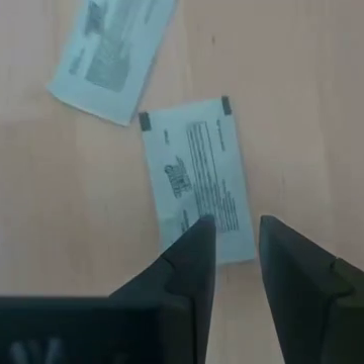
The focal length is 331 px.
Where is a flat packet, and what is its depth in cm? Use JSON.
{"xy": [207, 206], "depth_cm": 12.5}
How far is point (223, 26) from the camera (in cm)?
12.5
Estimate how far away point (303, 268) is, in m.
0.071
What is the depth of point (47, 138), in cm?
12.6
